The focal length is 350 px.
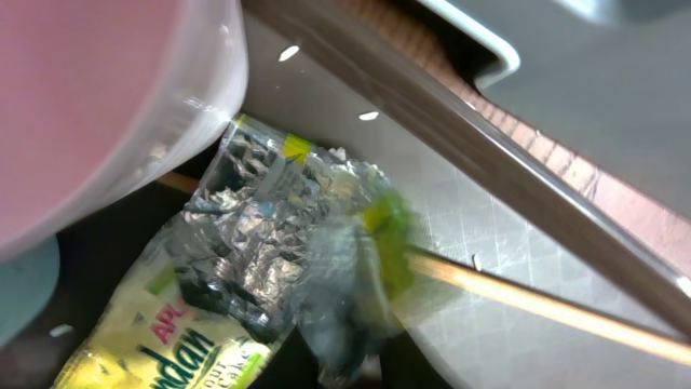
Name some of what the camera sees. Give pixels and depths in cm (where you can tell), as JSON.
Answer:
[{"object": "pink cup", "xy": [98, 98]}, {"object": "yellow-green foil wrapper", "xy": [243, 254], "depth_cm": 10.1}]

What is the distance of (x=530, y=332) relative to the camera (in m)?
0.140

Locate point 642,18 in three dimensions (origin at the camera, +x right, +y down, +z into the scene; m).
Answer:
(0.052, -0.031, 0.062)

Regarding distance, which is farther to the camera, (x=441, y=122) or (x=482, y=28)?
(x=441, y=122)

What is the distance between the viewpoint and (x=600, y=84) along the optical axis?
85 millimetres

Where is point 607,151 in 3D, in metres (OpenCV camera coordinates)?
(0.088, -0.015, 0.118)

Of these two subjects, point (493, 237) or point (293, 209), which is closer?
point (293, 209)

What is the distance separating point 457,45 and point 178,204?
107mm

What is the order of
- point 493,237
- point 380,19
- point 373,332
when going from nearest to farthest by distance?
point 373,332 → point 380,19 → point 493,237

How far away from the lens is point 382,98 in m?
0.116

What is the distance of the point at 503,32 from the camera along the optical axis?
0.276 feet

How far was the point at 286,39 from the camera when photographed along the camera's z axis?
0.366 ft

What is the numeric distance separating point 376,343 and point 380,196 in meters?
0.050

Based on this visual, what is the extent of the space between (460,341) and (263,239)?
8.9 centimetres

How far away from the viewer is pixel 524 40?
0.083 m

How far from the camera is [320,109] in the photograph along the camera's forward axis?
11.7 centimetres

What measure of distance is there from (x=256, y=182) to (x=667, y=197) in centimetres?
14.9

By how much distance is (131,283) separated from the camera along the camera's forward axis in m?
0.101
